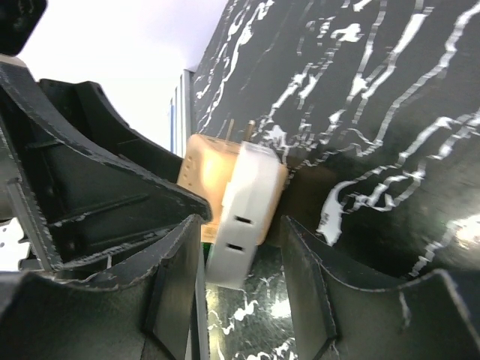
To get my fingers lined up with the cube at x=196, y=169, which way and how far do I move sideways?
Left: 0.026 metres
What's the distance between the gripper's fingertips and the white plug at x=244, y=210?
0.006 metres
How far away from the viewer does the cube at x=196, y=169 sit?
0.181 metres
